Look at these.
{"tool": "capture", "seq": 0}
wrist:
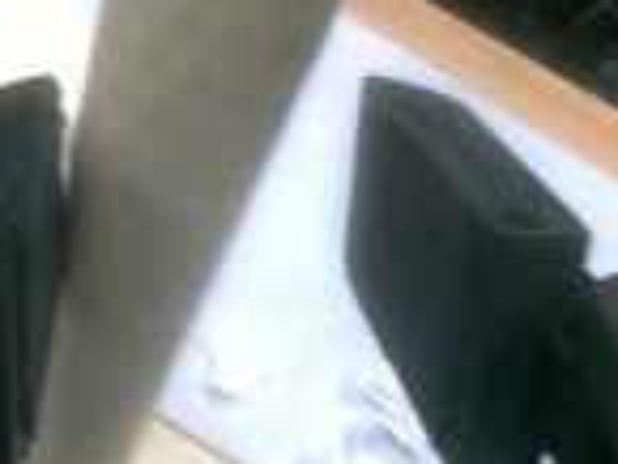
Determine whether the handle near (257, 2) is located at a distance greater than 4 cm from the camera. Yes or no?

yes

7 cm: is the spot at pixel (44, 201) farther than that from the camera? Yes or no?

yes

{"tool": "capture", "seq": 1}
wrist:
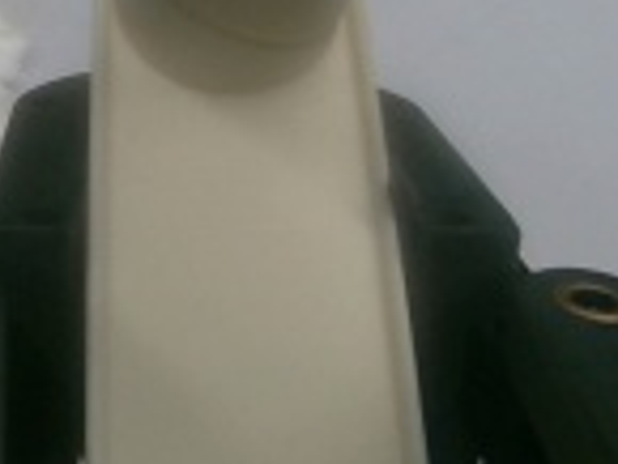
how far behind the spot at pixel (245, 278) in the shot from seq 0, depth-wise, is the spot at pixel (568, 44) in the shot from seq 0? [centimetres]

by 153.3 cm

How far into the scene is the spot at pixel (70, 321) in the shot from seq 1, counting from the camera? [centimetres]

It's roughly 8.0 cm from the lens.

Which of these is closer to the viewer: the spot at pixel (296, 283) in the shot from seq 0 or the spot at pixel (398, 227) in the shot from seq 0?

The spot at pixel (398, 227) in the shot from seq 0 is nearer.

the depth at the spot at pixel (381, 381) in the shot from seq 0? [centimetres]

Close to 36.5 cm.

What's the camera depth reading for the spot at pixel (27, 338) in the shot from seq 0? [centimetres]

I'd say 7.8 cm.

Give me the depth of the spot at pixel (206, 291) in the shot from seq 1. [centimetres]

8.3 cm from the camera.

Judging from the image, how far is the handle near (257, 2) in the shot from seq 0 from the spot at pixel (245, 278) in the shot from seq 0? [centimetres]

Around 31.4 cm.

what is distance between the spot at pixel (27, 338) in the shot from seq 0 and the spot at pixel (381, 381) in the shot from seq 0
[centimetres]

Estimated: 29.4 cm.

